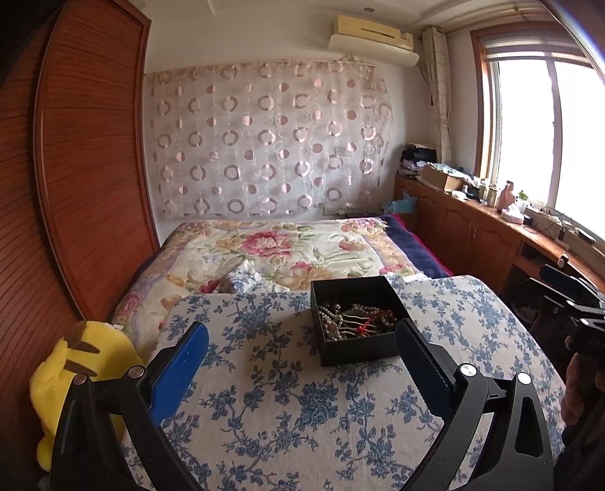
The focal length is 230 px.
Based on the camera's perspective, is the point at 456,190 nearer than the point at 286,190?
Yes

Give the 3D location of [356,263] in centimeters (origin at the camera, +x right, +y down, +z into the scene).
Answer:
(25.5, 3.0, 107.5)

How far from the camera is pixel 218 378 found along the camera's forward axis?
267 millimetres

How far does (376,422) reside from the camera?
21.2 cm

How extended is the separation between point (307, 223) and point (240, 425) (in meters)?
1.365

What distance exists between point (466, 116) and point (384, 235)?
150.1cm

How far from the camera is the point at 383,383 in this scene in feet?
0.855

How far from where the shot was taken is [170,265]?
0.920 m

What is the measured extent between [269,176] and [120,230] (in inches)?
57.28

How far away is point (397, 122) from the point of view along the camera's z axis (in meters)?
1.910

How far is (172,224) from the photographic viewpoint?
2057 millimetres

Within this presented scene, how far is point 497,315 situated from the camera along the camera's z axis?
342mm

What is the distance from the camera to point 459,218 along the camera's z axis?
1.394 m

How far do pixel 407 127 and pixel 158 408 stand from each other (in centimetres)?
259.7

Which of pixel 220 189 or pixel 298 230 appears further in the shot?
pixel 220 189

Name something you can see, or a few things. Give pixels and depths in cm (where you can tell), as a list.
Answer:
- blue-flowered cloth [287, 407]: 23.6 cm
- yellow plush toy [73, 369]

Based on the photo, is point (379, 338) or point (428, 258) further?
point (428, 258)

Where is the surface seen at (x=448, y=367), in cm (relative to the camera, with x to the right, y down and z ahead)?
(5.4, 4.1, 6.6)
